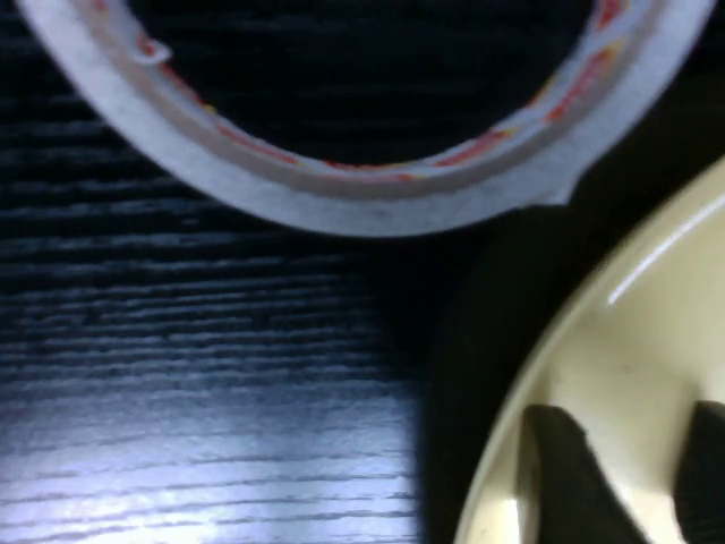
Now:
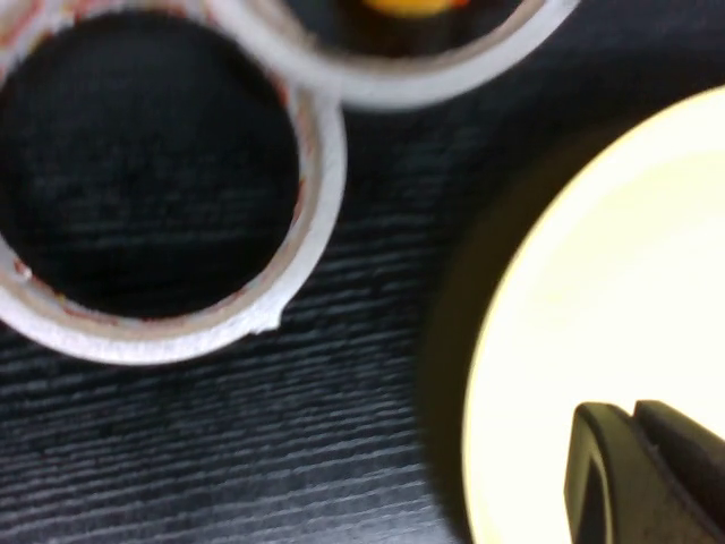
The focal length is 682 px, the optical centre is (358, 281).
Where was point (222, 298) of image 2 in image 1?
[460, 143]
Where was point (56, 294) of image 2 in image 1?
[202, 103]
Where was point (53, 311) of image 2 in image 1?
[198, 124]
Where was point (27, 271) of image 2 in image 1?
[161, 53]
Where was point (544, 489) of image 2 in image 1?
out of view
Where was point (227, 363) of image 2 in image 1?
[450, 250]
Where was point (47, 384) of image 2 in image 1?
[178, 245]
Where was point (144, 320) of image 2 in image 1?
[334, 163]
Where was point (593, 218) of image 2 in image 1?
out of view
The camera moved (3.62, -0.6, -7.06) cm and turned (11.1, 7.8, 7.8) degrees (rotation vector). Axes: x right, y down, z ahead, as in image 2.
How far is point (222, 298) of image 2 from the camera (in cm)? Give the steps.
In image 1: (460, 143)
Lens distortion: small
With the camera's turn undone = (460, 143) rotated by (-11.1, -7.8, -7.8) degrees = (355, 272)
Shift in x = 355 − 222 = 133 px
Pixels from centre = 355 − 358 = -3 px
Depth = (focal length × move right − pixels from centre × move ahead) / shift = (682 × 3.62 − (-3) × (-7.06)) / 133 = (2468.84 − 21.18) / 133 = 2447.66 / 133 = 18.4 cm
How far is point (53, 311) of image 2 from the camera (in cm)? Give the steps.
In image 1: (198, 124)
Lens distortion: small
With the camera's turn undone = (198, 124) rotated by (-11.1, -7.8, -7.8) degrees = (90, 285)
Shift in x = 90 − 53 = 37 px
Pixels from centre = 90 − 358 = -268 px
Depth = (focal length × move right − pixels from centre × move ahead) / shift = (682 × 3.62 − (-268) × (-7.06)) / 37 = (2468.84 − 1892.08) / 37 = 576.76 / 37 = 15.6 cm
